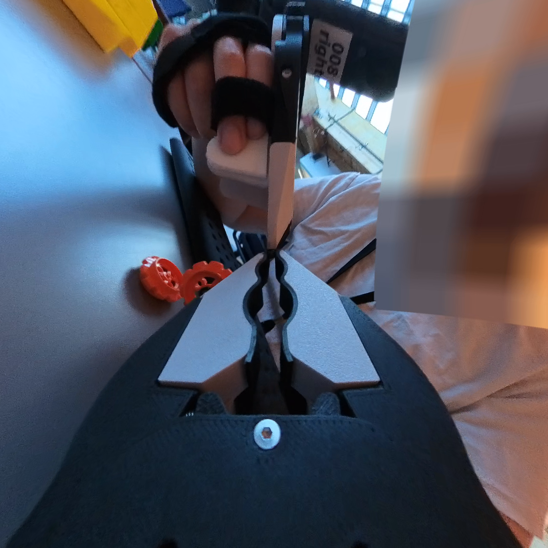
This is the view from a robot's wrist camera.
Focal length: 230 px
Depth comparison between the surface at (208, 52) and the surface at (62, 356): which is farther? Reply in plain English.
The surface at (208, 52), I'd say.
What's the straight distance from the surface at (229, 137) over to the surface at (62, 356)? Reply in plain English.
About 14.1 centimeters apart.
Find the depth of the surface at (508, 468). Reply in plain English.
22.1 centimeters from the camera.
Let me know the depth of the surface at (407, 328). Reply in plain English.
I'd estimate 29.9 centimeters.
